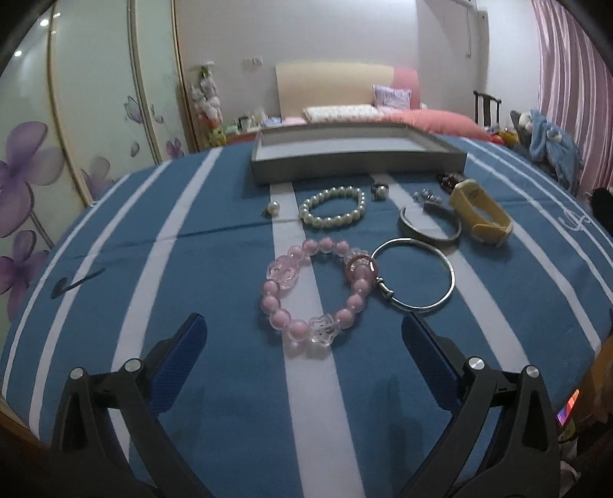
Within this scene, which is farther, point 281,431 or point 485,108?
point 485,108

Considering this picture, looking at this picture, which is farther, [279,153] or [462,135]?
[462,135]

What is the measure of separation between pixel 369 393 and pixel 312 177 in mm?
254

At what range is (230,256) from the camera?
194mm

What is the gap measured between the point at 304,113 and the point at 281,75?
0.446m

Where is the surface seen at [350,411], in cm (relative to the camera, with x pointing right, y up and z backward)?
(2.3, -8.3, -9.8)

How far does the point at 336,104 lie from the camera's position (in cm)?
194.0

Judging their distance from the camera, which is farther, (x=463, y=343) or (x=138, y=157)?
(x=138, y=157)

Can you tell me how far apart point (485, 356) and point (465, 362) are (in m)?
0.079

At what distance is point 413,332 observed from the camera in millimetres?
96

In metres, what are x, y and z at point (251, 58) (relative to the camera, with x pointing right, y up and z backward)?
(-0.502, 1.766, -1.591)

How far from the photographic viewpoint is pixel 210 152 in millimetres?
455

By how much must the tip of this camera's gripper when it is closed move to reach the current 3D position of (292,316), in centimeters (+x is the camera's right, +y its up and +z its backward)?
(-0.8, -0.8, -1.6)

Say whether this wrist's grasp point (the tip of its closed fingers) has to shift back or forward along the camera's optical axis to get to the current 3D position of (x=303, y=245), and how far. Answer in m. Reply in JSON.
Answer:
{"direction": "forward", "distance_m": 0.058}

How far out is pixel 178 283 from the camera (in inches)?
6.82

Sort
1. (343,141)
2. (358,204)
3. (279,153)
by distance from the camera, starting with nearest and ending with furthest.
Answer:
(358,204) → (279,153) → (343,141)

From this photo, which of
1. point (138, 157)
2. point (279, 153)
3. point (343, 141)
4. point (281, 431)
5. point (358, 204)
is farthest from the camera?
point (138, 157)

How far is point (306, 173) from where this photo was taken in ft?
0.943

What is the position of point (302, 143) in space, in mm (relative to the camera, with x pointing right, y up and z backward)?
(-6, 203, -420)

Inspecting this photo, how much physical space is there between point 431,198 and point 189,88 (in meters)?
2.287

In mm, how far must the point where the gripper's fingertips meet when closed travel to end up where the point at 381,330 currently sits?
49

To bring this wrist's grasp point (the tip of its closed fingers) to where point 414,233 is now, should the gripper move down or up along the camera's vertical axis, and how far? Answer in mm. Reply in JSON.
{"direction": "up", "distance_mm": 49}

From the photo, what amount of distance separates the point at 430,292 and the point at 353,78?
7.776ft

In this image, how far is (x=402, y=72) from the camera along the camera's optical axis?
1758 millimetres

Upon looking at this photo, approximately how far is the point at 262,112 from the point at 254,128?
0.270 m

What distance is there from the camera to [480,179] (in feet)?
0.967

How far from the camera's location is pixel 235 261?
0.188m
